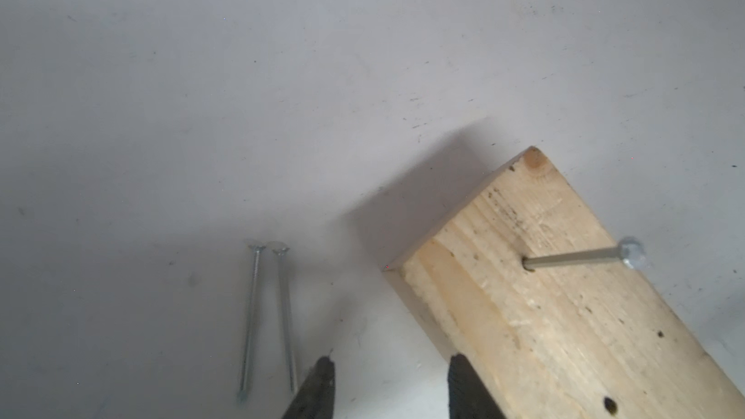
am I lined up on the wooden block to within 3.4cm no
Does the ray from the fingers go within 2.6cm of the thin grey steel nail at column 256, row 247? no
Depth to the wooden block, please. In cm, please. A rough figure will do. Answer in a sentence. It's roughly 11cm from the lens.
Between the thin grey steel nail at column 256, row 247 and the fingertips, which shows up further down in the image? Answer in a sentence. The fingertips are further down in the image.
